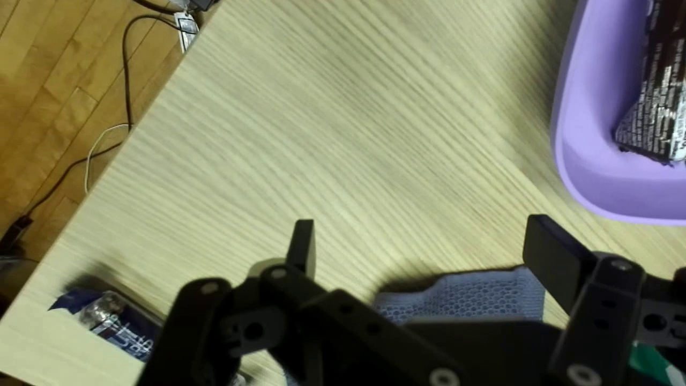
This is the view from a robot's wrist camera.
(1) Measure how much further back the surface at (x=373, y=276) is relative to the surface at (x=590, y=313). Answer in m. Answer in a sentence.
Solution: It's 0.193 m deeper.
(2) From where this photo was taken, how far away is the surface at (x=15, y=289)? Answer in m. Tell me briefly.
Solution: 1.237 m or so.
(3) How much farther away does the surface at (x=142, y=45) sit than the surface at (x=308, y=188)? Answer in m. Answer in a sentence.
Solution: It's 0.654 m deeper.
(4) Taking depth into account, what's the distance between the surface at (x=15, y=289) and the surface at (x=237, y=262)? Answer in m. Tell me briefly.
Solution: About 1.396 m apart.
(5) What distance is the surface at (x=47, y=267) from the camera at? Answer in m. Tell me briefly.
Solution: Estimated at 0.272 m.
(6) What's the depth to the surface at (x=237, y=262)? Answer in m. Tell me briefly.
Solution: Approximately 0.272 m.
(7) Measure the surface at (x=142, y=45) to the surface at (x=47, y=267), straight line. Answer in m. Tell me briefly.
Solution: Looks like 0.779 m.
